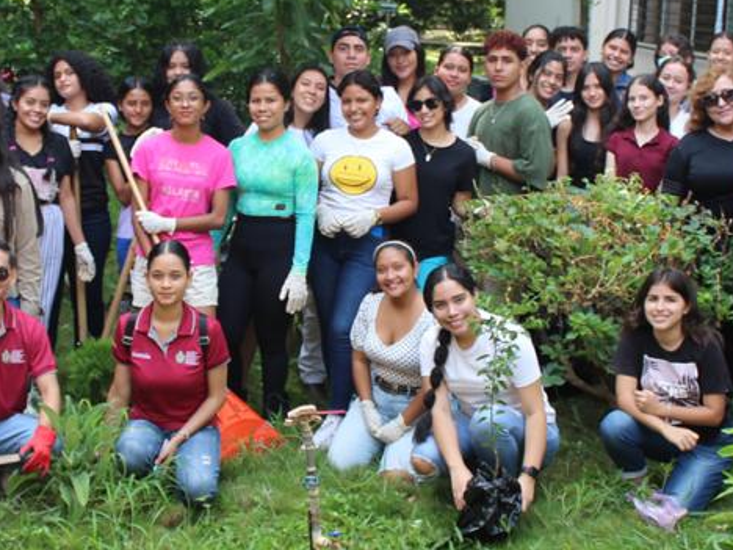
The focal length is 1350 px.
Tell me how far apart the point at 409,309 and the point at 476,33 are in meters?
26.7

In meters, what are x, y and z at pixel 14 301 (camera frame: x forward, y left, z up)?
(6.11, 1.61, -0.12)

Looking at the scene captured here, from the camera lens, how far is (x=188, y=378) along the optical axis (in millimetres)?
5666

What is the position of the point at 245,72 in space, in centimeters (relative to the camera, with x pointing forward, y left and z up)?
(819, 74, 123)

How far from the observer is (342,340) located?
6.35m

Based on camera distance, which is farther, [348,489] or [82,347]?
[82,347]

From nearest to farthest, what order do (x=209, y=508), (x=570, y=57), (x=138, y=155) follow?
(x=209, y=508)
(x=138, y=155)
(x=570, y=57)

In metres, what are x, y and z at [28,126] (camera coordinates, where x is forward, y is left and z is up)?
(6.57, 1.65, 0.73)

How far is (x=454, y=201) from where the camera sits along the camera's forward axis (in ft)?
21.5

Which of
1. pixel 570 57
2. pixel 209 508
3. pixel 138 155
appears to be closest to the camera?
pixel 209 508

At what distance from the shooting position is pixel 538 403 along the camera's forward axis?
542 centimetres

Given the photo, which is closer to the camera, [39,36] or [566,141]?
[566,141]

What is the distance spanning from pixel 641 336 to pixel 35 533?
253 centimetres

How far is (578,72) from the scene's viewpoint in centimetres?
736

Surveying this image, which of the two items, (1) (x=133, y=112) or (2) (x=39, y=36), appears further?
(2) (x=39, y=36)

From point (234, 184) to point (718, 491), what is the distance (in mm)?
2577

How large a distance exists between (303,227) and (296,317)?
1.05m

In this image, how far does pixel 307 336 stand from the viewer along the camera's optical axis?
686 cm

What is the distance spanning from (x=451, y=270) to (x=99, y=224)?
2.43 metres

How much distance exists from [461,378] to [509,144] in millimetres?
1659

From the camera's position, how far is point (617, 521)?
5270 millimetres

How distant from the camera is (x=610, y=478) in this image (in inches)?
222

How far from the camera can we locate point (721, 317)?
574cm
